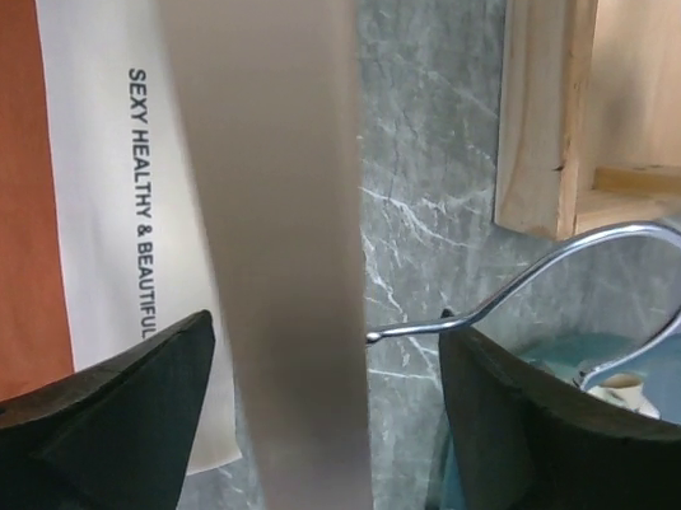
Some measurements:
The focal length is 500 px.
- What is the distance between the camera and the spot at pixel x=415, y=200? Measure in inches. Answer in a sentence.
- The depth is 12.2 inches.
- What distance is there between the spot at pixel x=190, y=228 and the spot at pixel x=596, y=0? Measure in inches. Tell me briefly.
- roughly 9.6 inches
- Could you estimate how far the spot at pixel x=596, y=0 is from the camera? Measure in inches. Tell me briefly.
- Roughly 10.4 inches from the viewpoint.
- camera distance: the spot at pixel x=108, y=192 less than the spot at pixel x=497, y=227?
- yes
